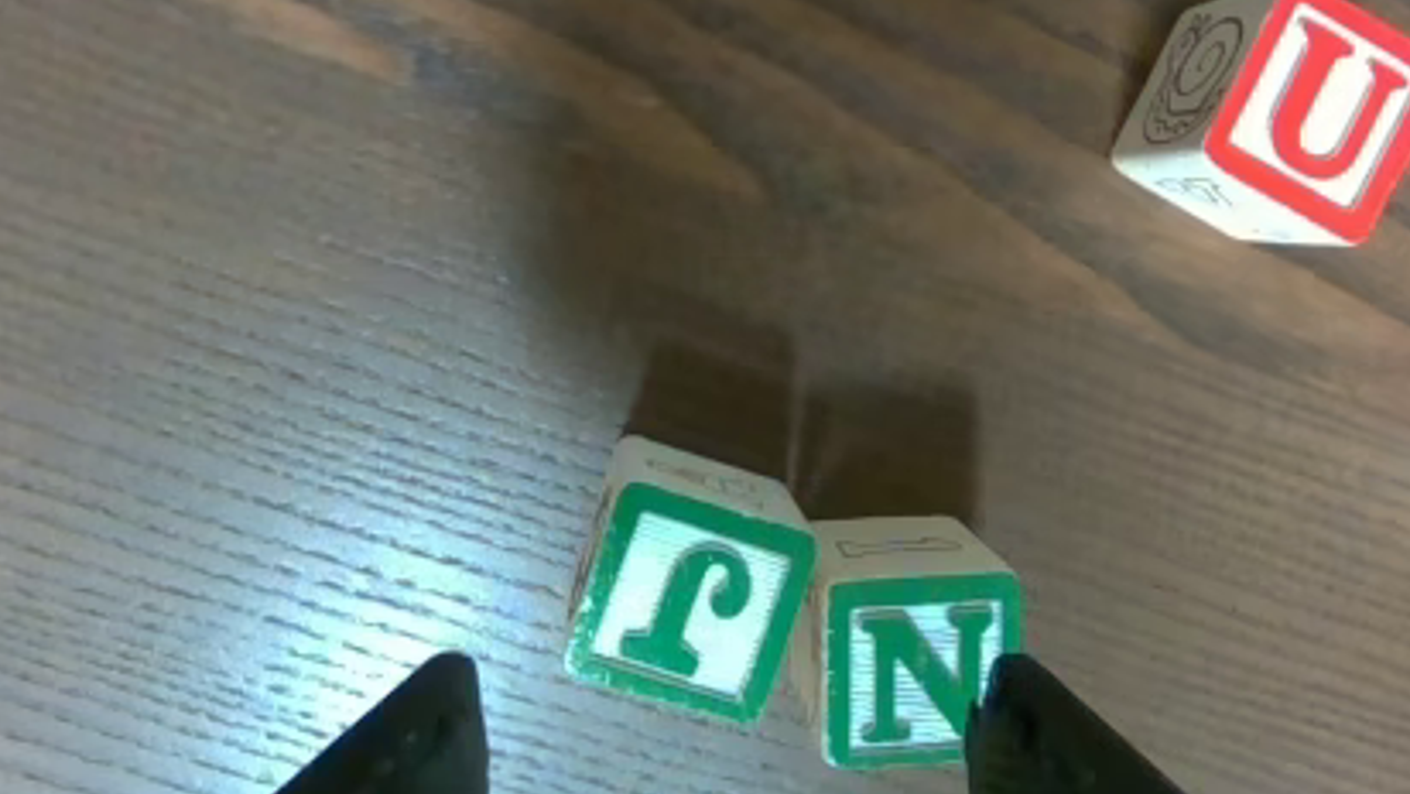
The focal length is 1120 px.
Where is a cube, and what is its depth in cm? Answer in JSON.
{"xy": [693, 580], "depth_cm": 15.8}
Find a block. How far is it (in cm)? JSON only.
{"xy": [1271, 138], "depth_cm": 16.0}
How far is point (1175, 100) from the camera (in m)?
0.174
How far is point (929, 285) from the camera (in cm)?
18.8
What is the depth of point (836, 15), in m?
0.182
